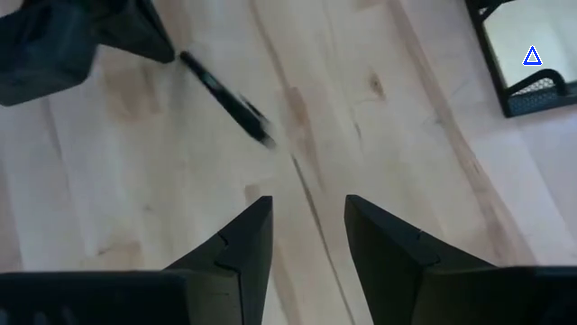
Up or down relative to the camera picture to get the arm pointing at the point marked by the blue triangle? up
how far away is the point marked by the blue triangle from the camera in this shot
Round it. 9 inches
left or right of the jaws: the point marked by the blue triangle right
